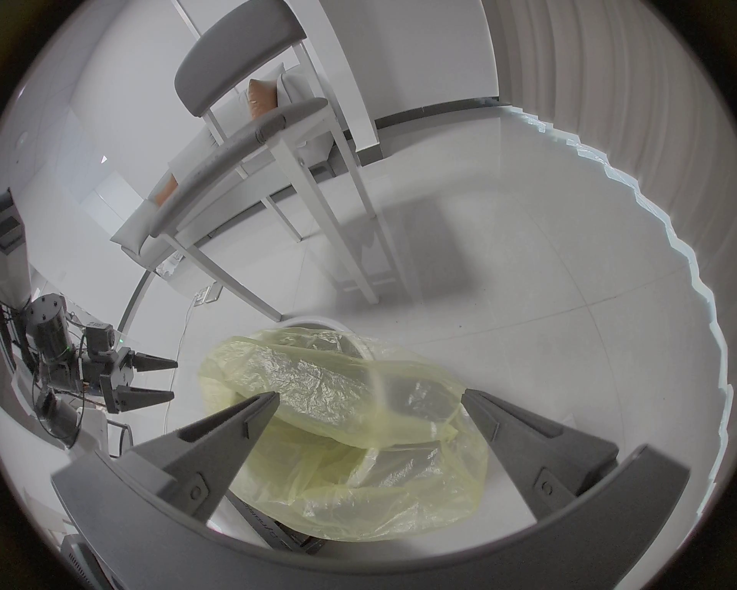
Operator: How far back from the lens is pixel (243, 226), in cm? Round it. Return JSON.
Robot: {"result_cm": 121}
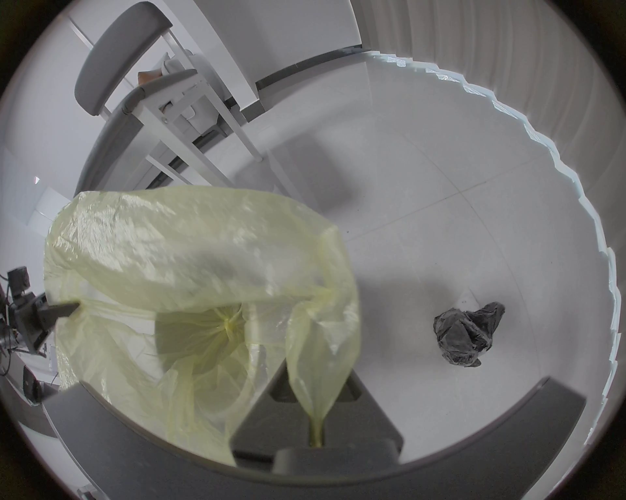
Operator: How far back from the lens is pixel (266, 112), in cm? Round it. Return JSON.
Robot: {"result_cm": 86}
